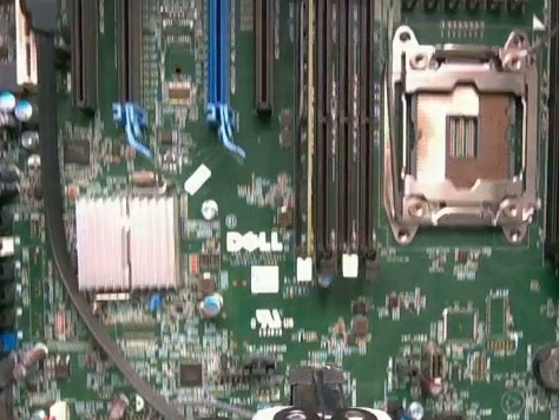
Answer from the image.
Query: Tell me the distance from the camera to pixel (188,172). Use cm. Just the number.
Result: 22.1
Query: what is distance of pixel (188,142) to the camera
Use cm. Just the number.
Result: 22.1
Query: Calculate the distance from pixel (112,303) to pixel (34,245). Use cm. Just the number.
Result: 4.5
Query: Can you tell if pixel (112,303) is more than 50 cm away from the camera?
Result: no
Query: please estimate depth for pixel (34,245)
Use cm. Just the number.
Result: 21.9
